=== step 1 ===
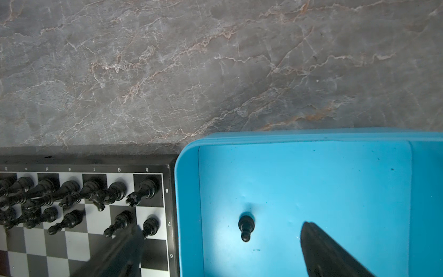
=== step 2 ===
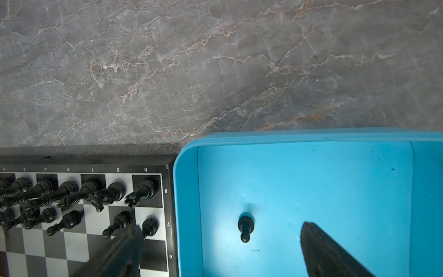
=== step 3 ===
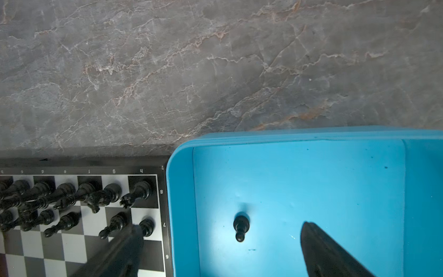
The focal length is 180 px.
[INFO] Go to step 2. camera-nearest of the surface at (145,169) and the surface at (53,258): The surface at (145,169)
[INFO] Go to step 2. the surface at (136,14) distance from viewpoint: 18cm
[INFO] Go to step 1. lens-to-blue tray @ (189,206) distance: 15cm
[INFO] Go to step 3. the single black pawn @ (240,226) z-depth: 17cm
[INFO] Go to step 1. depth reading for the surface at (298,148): 16cm
